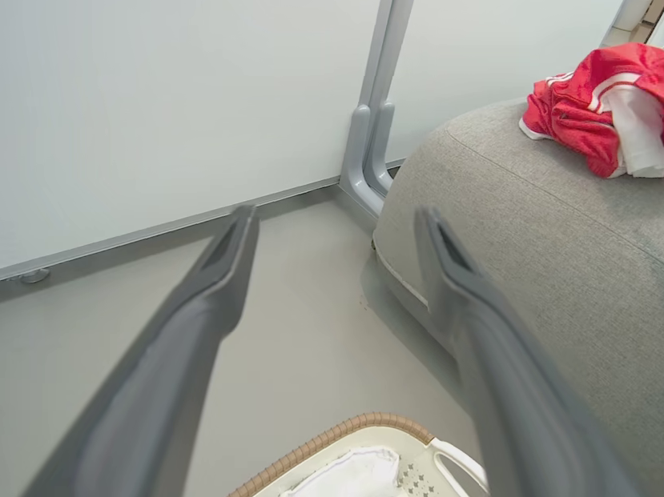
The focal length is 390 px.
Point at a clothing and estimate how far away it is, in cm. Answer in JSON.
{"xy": [647, 109], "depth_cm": 35.1}
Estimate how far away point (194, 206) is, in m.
0.597
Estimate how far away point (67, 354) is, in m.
0.460
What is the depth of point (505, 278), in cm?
40.6
